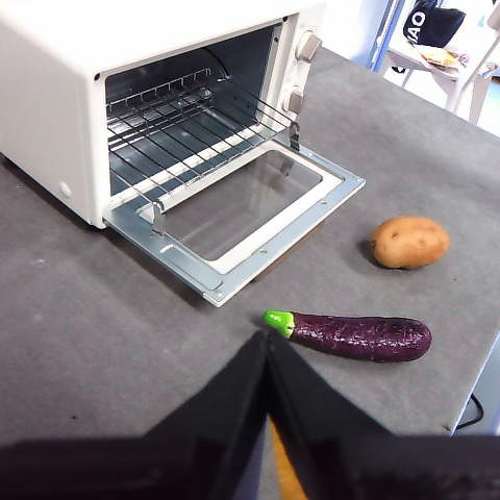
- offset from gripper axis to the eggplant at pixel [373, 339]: right by 103 millimetres; down by 171 millimetres
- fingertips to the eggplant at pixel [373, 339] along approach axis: 296 millimetres
